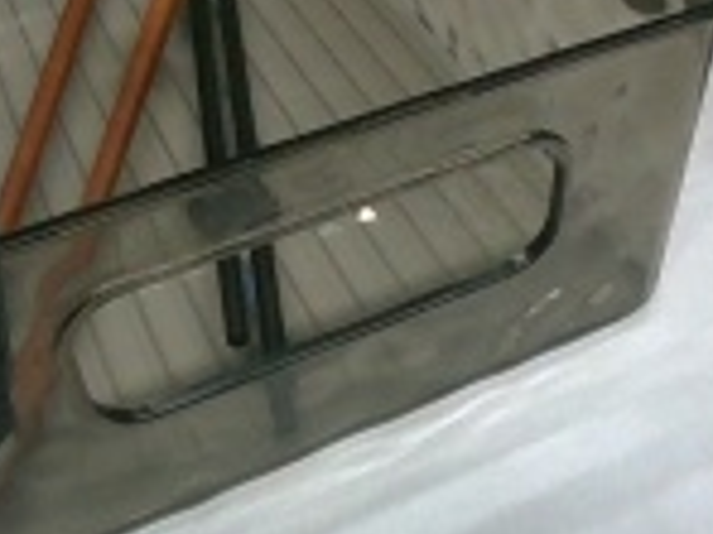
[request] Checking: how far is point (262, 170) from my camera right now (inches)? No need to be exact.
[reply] 6
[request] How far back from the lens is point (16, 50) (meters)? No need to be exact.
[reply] 0.29
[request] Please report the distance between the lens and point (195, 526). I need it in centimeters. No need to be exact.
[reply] 19
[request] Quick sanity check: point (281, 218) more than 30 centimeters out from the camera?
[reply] No
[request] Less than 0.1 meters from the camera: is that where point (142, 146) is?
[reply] No
